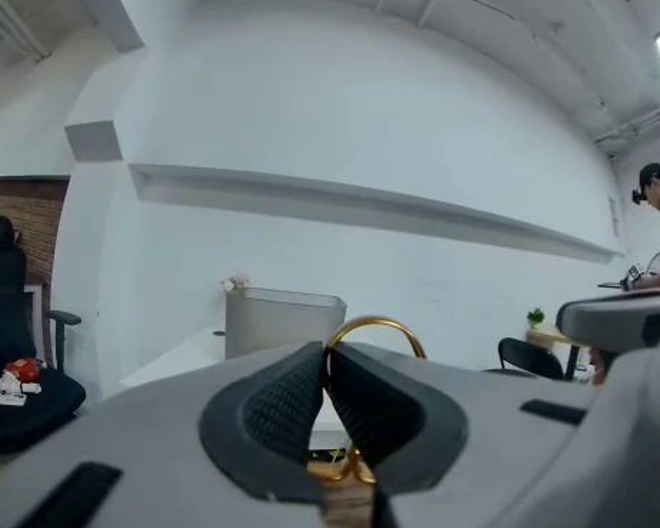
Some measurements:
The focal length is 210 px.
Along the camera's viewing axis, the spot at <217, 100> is 0.806 metres out.
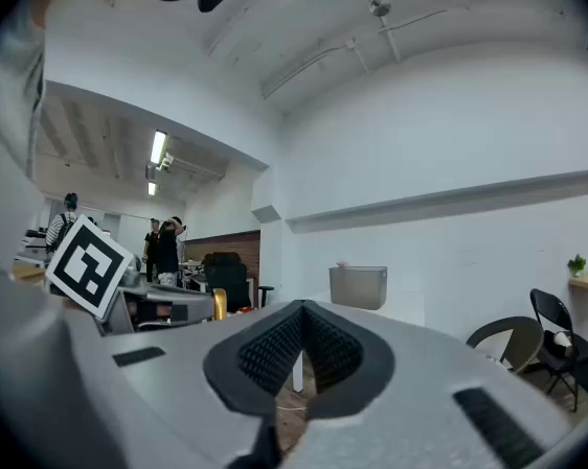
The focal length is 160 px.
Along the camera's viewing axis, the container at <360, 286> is 0.902 metres out.
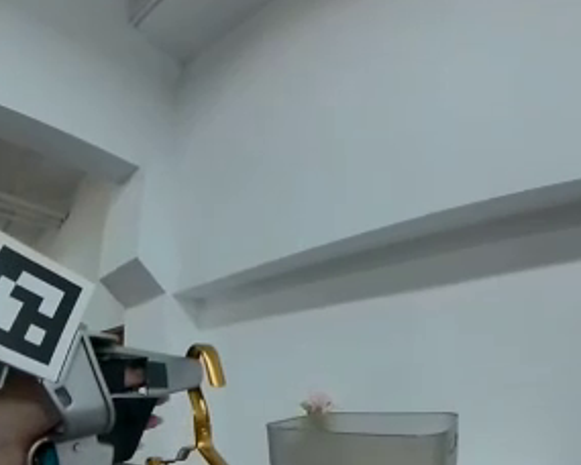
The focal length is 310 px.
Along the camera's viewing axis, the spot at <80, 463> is 0.117 metres out.
